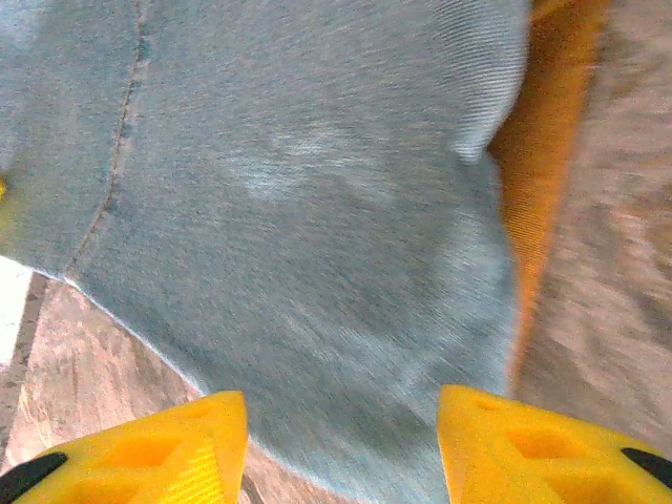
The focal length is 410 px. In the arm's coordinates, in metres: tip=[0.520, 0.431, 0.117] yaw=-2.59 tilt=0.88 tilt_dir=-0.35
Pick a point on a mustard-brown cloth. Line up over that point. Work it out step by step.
Mustard-brown cloth: pixel (541, 138)
Spot straight below the gripper: (438, 384)
Error right in the image ≈ 0.035 m
Error up in the image ≈ 0.086 m
Image right, in the arm's axes = (cos(yaw), sin(yaw)) = (cos(-2.59), sin(-2.59)) = (-0.852, -0.524)
Image up, in the arm's axes = (-sin(yaw), cos(yaw)) = (0.524, -0.852)
Move = error right × image right + error up × image up = 0.035 × (-0.852, -0.524) + 0.086 × (0.524, -0.852) = (0.015, -0.092) m
Goal = tip + move = (0.520, 0.431) + (0.015, -0.092) = (0.535, 0.339) m
Length of the move = √(0.015² + (-0.092)²) = 0.093 m
Already lined up (within 0.02 m)? 0.093 ≥ 0.02, so no
